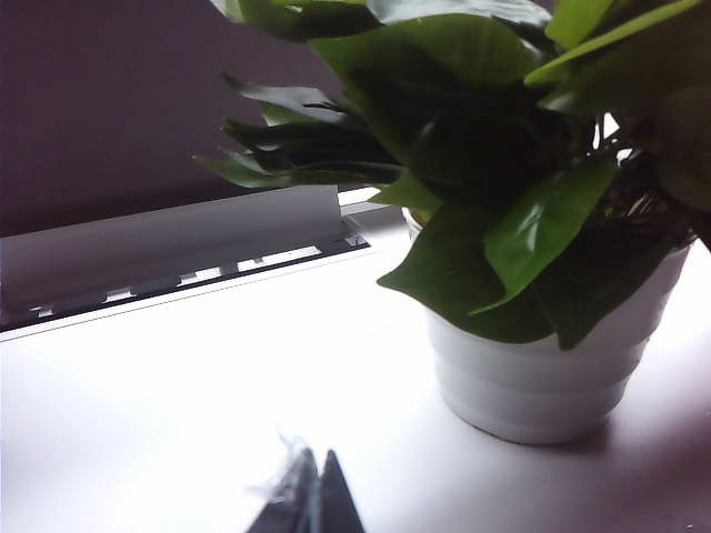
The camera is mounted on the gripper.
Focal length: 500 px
1. What lateral offset separates the pot at x=534, y=393 from the gripper's fingertips (cm)?
Right by 10.2 cm.
2. how far in front of the tool tip is the pot at x=534, y=393, along the approach
I need it in cm.
14.9 cm.
